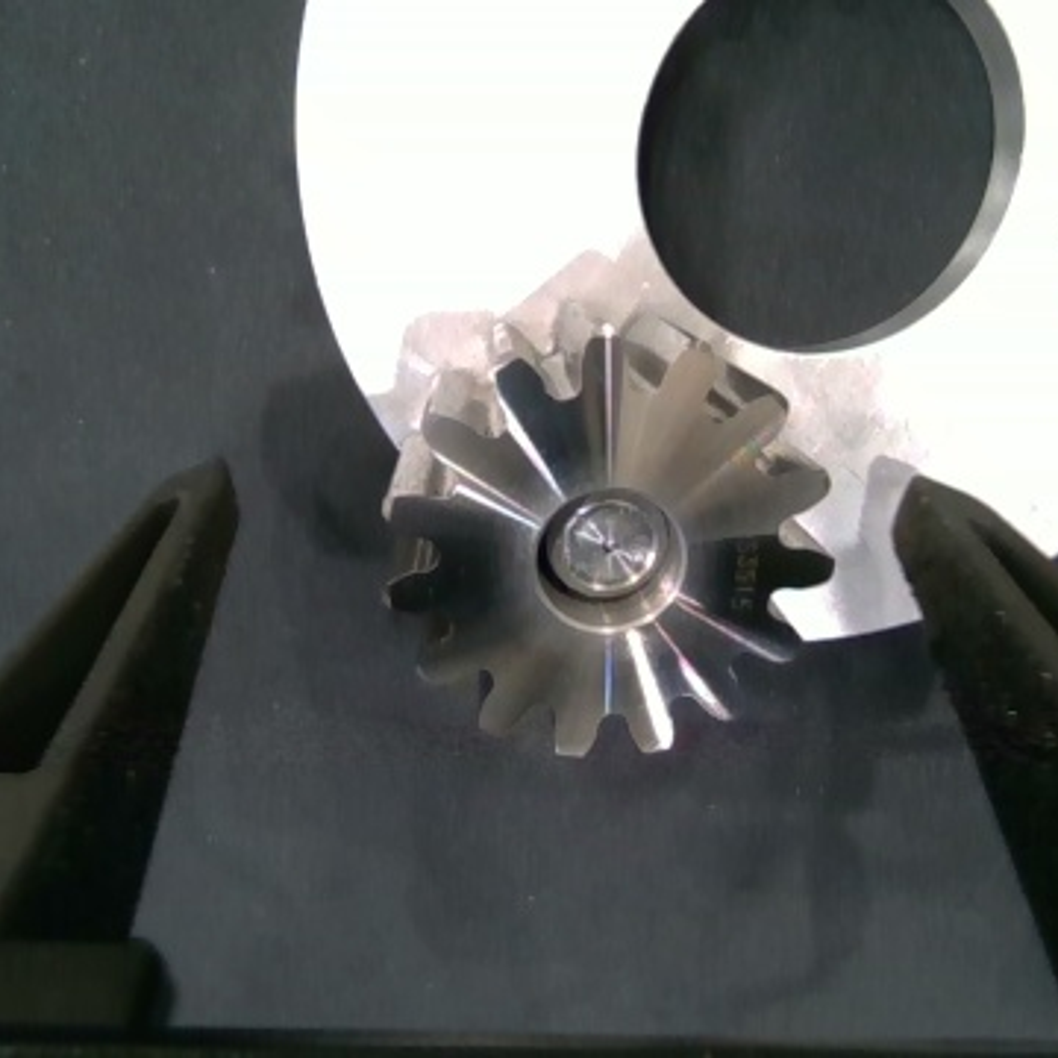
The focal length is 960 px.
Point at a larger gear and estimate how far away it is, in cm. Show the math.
Location: (609, 574)
Opposite edges: (414, 432), (791, 650)
Size in the image = sqrt((791 - 414)**2 + (650 - 432)**2) = 435 px
Real size ~ 5.1 cm
Depth = focal length * real size / size in the image = 960 * 5.1 / 435 = 11.3 cm
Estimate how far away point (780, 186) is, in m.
0.13
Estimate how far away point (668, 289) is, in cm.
13.2
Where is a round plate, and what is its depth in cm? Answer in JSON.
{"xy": [427, 177], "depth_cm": 12.6}
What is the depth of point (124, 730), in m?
0.09
